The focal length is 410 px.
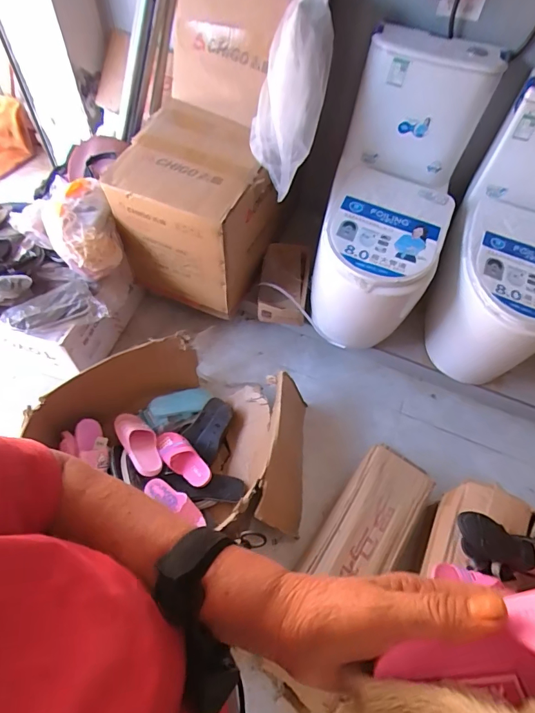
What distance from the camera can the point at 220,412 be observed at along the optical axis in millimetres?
1343

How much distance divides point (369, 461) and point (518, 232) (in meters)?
0.84

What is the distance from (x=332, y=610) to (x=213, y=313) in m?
1.38

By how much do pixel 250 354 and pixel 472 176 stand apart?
1040mm

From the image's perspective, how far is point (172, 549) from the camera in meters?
0.26

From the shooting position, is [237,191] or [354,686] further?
[237,191]

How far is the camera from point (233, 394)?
4.676ft

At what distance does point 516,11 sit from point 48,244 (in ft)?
5.26

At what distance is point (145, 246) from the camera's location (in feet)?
4.32

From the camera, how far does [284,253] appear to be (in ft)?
5.24

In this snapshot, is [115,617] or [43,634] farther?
[115,617]

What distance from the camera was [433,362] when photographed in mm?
1507

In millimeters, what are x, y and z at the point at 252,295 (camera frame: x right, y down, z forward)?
(-60, -242, 1614)

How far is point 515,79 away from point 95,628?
169.4 cm

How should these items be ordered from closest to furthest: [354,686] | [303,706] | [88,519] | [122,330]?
[354,686] → [88,519] → [303,706] → [122,330]

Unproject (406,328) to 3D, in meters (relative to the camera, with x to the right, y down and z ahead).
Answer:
(0.502, -0.101, 1.469)

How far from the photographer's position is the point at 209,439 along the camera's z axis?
1341mm

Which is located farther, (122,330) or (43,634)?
(122,330)

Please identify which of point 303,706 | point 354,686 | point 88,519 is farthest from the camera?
point 303,706

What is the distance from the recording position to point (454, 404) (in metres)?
1.53

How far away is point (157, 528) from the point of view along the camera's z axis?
0.28 metres

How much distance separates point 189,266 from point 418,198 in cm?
81.8

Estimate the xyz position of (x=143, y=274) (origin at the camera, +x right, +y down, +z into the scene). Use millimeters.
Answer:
(-447, -294, 1465)
